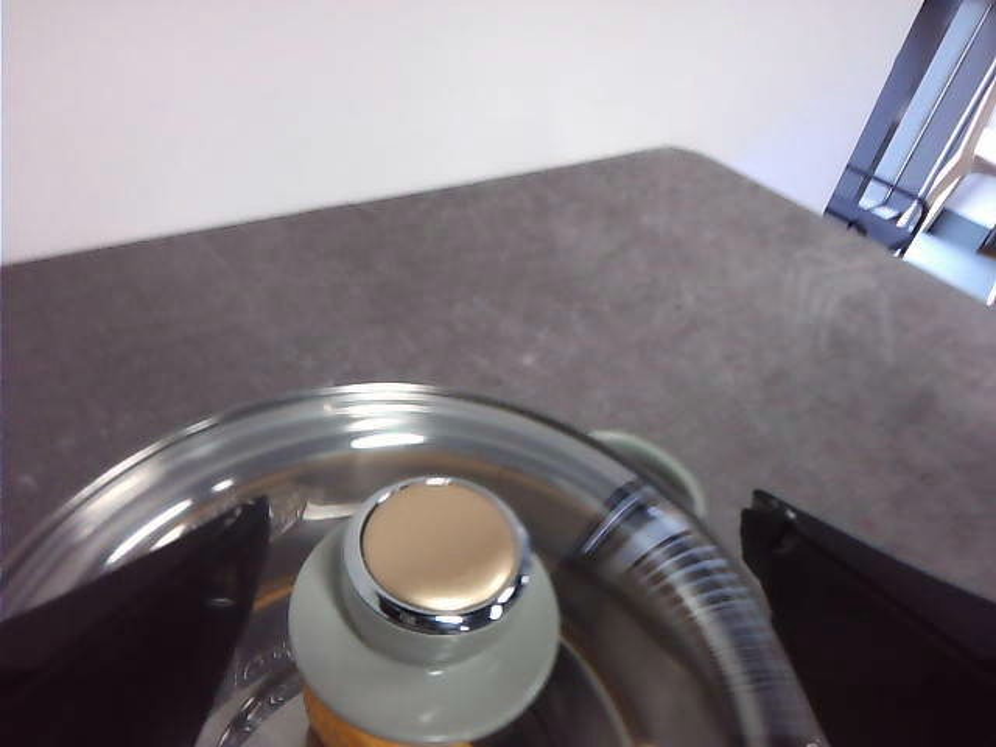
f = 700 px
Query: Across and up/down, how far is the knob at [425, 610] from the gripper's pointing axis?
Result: Left 2 centimeters / down 4 centimeters.
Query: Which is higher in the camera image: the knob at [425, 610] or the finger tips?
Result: The finger tips.
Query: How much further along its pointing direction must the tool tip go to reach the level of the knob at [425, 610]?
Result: Roughly 2 centimeters.
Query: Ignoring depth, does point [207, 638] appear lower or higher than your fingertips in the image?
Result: Lower.
